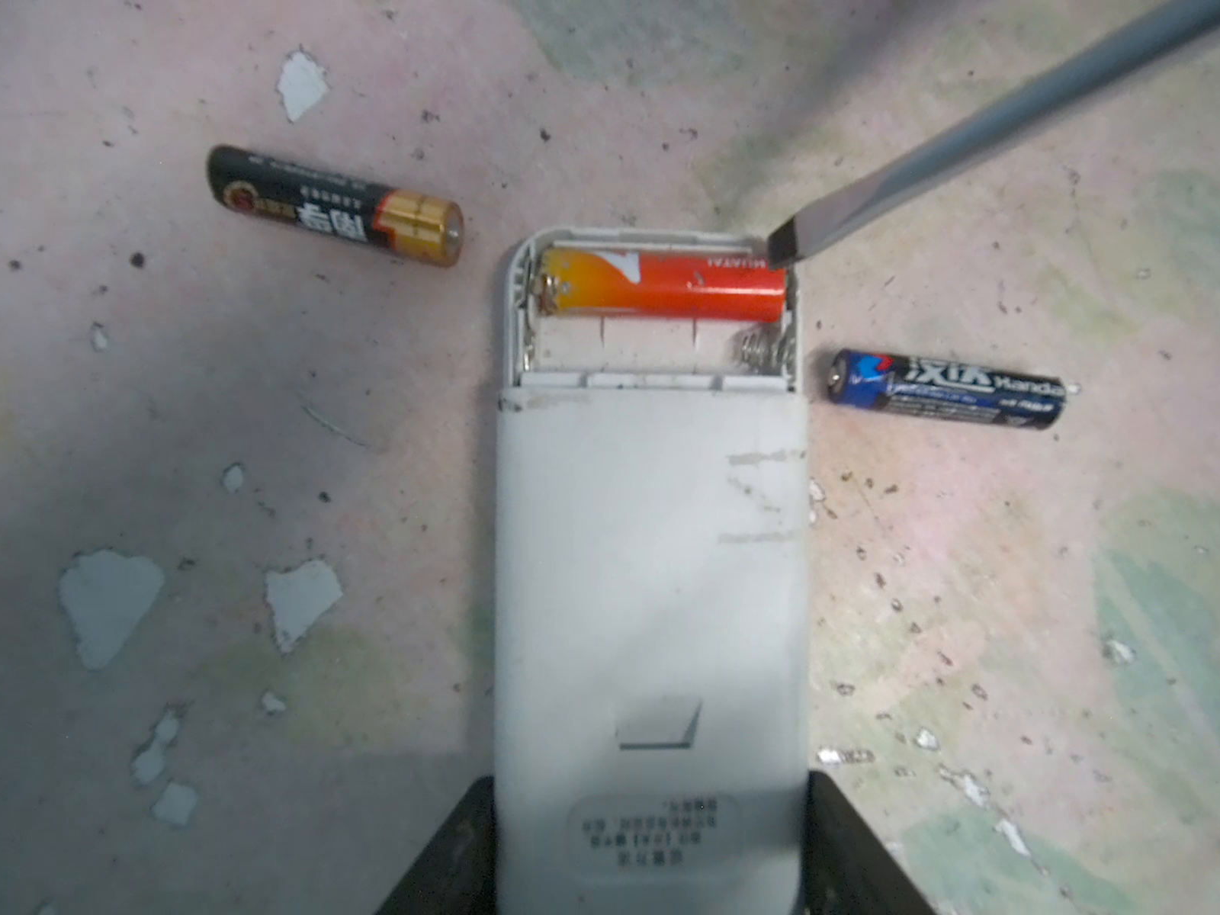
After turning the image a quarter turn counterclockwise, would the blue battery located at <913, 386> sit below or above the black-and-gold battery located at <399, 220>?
above

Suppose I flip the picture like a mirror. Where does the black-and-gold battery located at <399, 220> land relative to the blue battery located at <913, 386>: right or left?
right

